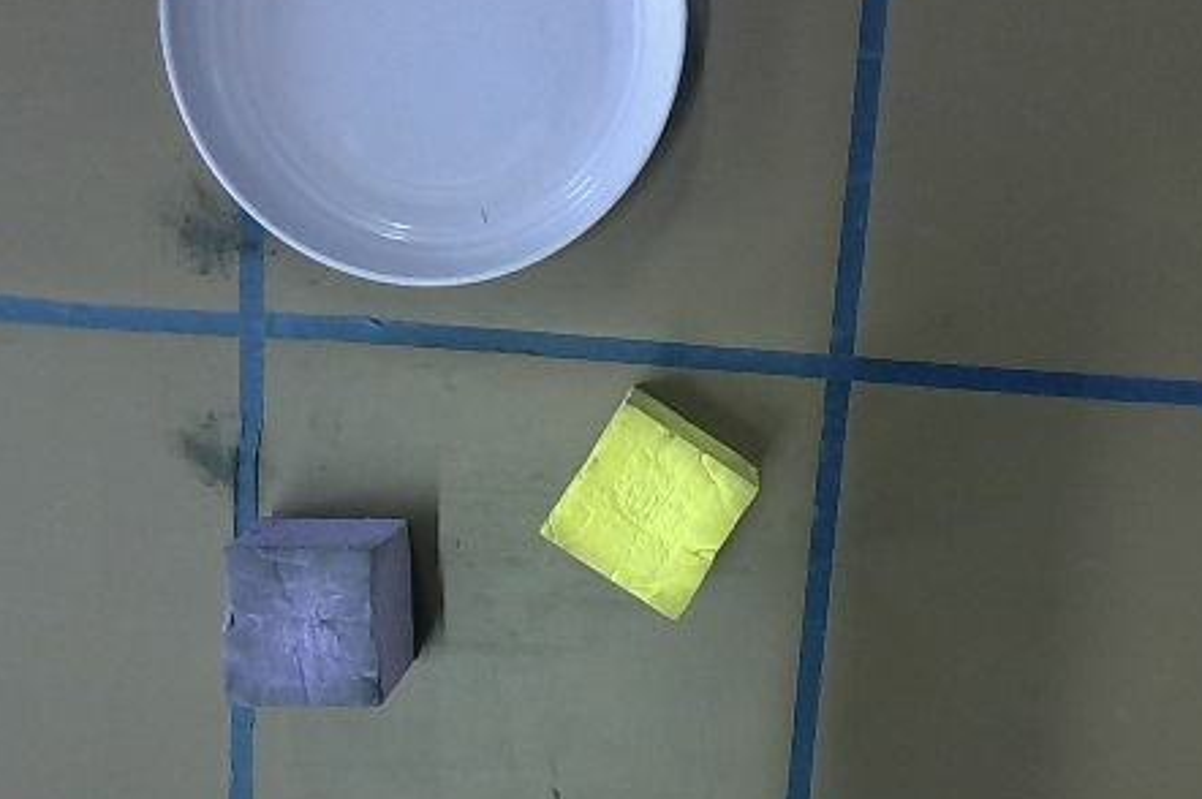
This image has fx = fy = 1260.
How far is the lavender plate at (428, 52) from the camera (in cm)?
48.1
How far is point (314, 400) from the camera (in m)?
0.523
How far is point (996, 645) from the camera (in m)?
0.526
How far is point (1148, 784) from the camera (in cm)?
53.2
